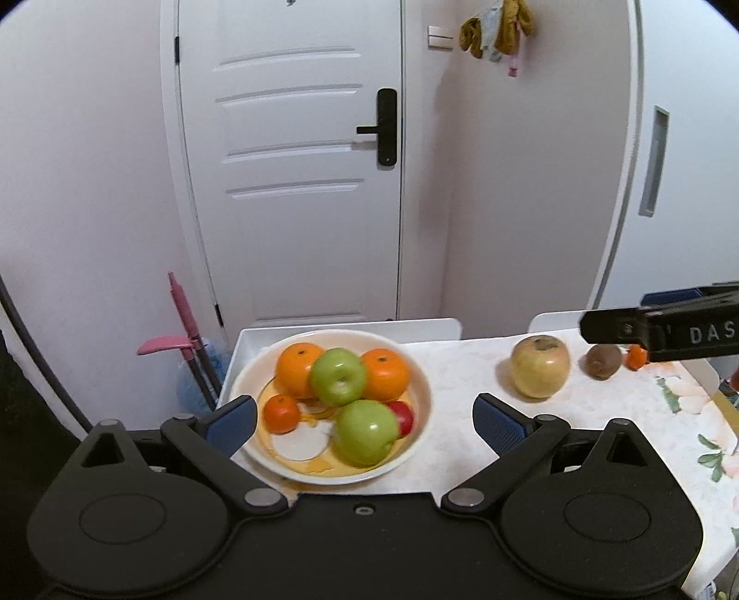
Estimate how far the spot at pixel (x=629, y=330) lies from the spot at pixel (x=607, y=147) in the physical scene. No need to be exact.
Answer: Straight-line distance, the spot at pixel (x=607, y=147) to the spot at pixel (x=629, y=330): 19 in.
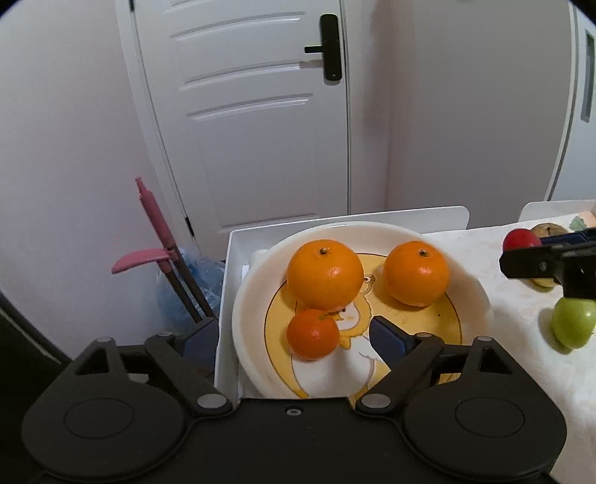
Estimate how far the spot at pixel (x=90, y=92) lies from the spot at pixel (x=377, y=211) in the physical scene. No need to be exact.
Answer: Straight-line distance, the spot at pixel (x=377, y=211) to the spot at pixel (x=90, y=92): 52 in.
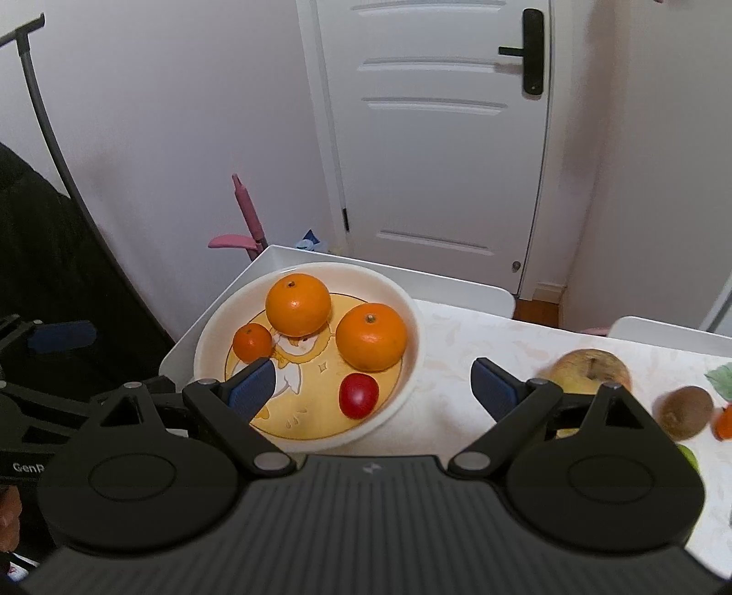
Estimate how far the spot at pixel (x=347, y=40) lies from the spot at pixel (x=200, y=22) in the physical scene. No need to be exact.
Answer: Straight-line distance, the spot at pixel (x=200, y=22) to the spot at pixel (x=347, y=40): 21 in.
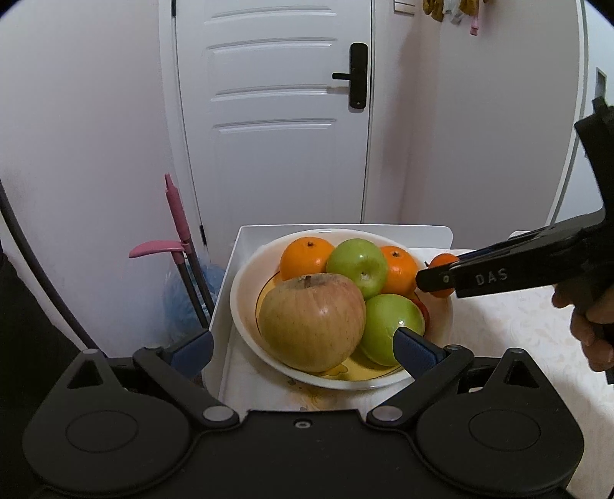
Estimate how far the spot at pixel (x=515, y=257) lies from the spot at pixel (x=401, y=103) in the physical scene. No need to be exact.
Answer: Straight-line distance, the spot at pixel (x=401, y=103) to the spot at pixel (x=515, y=257): 44 in.
